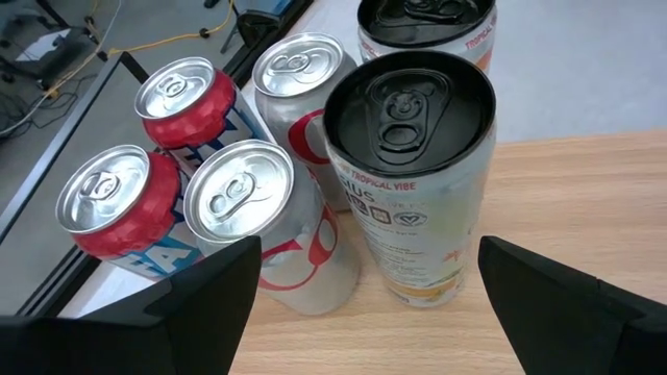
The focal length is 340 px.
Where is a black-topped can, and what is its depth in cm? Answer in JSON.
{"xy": [409, 177], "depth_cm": 9.5}
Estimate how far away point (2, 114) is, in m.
2.348
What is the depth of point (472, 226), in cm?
13.8
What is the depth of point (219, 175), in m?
0.161
